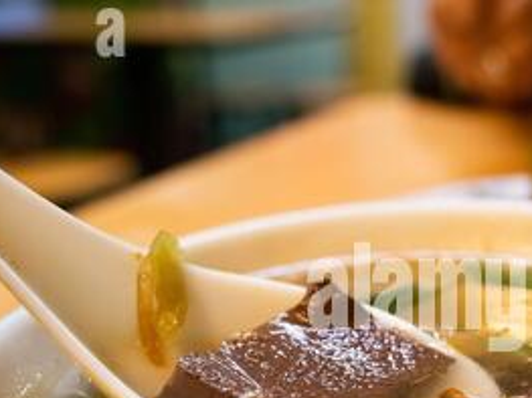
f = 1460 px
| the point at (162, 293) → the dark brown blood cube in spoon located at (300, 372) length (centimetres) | 2.7 |
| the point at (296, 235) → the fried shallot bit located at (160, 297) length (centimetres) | 3.7 |
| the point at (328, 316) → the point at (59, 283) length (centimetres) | 3.8 |
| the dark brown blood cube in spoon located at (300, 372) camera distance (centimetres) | 20.1 |
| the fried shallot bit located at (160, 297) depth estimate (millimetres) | 213 |
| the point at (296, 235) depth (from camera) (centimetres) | 24.4 |
